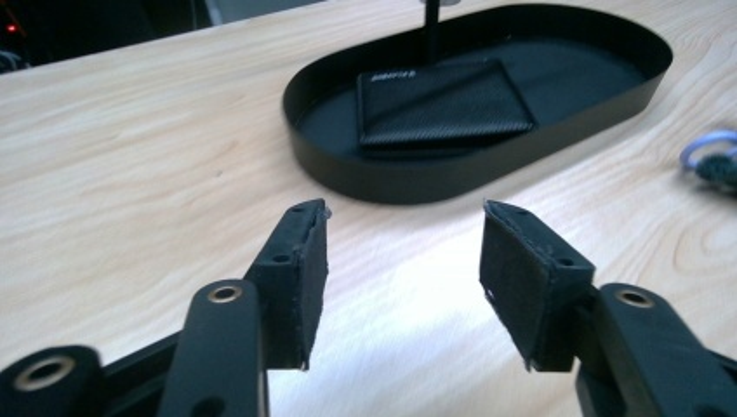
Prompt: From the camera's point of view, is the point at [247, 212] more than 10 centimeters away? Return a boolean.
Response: True

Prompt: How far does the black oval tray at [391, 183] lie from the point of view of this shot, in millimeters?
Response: 204 millimeters

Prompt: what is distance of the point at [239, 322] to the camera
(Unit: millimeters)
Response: 62 millimeters

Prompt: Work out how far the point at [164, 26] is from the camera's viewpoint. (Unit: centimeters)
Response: 160.3 centimeters

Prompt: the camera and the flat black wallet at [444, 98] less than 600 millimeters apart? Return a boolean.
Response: True

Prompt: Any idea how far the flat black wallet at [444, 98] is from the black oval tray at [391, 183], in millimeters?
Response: 88 millimeters

